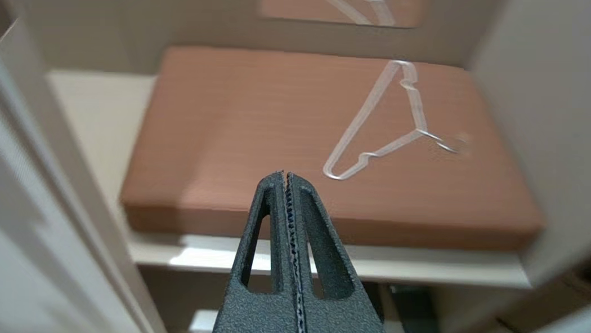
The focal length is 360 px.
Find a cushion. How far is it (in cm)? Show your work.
Position in the image: (247, 136)
Edge pixels: (138, 137), (511, 159)
Size in the image = √((511 − 138)² + (159 − 137)²) = 374 px
Physical size ≈ 67.4 cm
Distance = focal length × physical size ÷ size in the image = 360 × 67.4 ÷ 374 = 64.9 cm
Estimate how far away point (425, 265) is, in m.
0.629
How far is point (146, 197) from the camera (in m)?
0.574
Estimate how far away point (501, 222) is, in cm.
58.4
